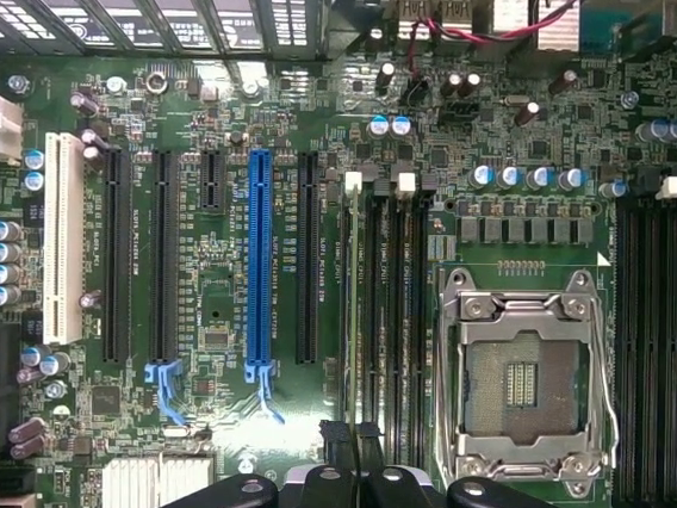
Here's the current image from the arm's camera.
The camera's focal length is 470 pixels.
[INFO] real distance the spot at (128, 279) to the spot at (334, 62): 13.3 cm
[INFO] depth of the spot at (334, 62): 21.3 cm
[INFO] the spot at (11, 256) distance to camera: 19.7 cm
